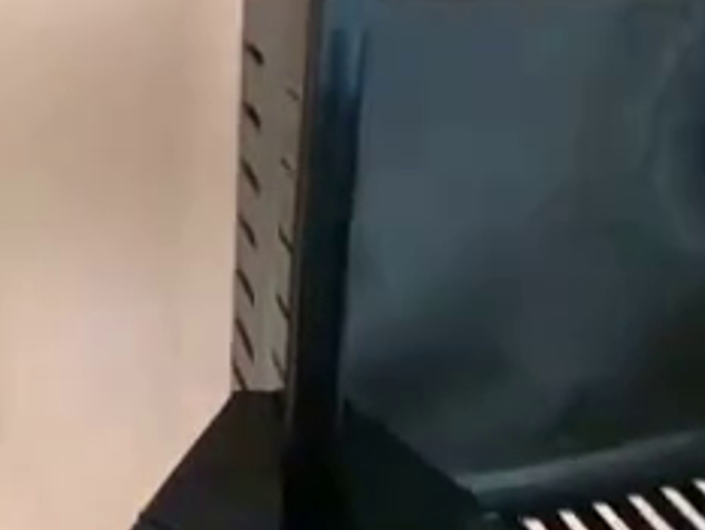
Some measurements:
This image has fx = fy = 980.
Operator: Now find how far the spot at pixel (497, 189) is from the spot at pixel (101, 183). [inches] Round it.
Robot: ~4 in
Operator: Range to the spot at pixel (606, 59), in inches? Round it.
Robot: ~7 in
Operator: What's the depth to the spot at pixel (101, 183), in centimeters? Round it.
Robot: ~23 cm
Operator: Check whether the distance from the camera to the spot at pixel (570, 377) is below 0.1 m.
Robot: no
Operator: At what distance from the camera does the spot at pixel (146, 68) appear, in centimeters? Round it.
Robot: ~23 cm
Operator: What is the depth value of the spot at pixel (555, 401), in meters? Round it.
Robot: ~0.19 m
